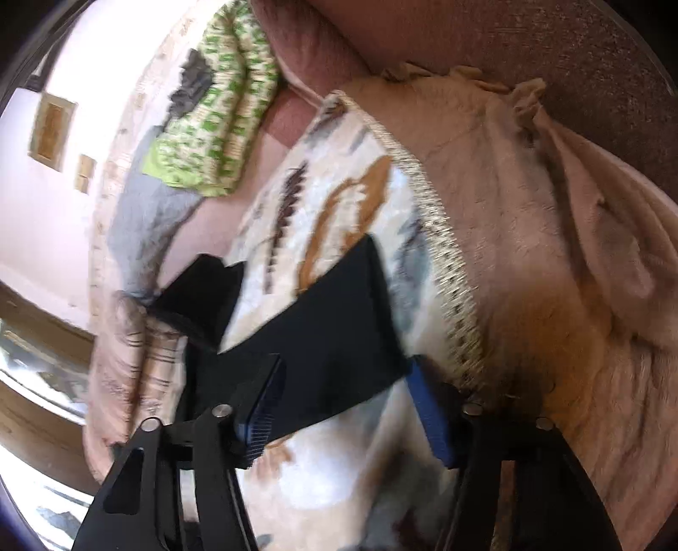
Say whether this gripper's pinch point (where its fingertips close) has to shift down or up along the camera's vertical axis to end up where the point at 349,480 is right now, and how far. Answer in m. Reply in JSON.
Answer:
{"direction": "down", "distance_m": 0.068}

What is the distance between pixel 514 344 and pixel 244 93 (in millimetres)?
584

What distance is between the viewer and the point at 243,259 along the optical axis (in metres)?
0.429

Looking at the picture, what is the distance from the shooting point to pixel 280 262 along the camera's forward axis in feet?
0.970

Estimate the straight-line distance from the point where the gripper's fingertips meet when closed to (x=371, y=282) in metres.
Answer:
0.053

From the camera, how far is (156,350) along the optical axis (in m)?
0.630

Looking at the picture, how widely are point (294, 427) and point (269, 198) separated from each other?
1.300 ft

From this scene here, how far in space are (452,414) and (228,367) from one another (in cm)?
27.1

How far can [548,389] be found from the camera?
65 millimetres

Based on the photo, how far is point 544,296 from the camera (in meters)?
0.075

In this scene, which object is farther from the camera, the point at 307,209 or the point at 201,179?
the point at 201,179

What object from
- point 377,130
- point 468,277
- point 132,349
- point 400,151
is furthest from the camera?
point 132,349

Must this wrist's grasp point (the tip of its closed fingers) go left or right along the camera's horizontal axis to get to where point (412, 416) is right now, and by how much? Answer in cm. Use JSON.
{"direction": "right", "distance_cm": 3.0}

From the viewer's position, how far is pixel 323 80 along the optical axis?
408 millimetres

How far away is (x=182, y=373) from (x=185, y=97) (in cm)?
67.2

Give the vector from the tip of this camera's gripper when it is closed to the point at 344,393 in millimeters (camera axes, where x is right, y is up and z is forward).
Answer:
(-2, -21, 12)

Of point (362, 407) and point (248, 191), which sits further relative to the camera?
point (248, 191)

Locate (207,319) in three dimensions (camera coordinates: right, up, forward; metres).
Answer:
(-0.171, -0.033, 0.290)

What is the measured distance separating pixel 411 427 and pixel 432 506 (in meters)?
0.041

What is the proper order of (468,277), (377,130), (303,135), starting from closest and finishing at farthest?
1. (468,277)
2. (377,130)
3. (303,135)

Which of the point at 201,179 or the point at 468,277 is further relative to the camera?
the point at 201,179

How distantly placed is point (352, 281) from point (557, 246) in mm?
123

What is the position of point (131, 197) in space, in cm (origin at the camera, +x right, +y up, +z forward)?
(-67.7, 30.0, 57.3)

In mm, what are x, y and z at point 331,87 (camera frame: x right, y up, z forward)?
(-31, 429, 424)

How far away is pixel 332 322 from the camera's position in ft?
0.560

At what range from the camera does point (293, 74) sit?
38.9 centimetres

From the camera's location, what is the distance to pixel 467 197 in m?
0.125
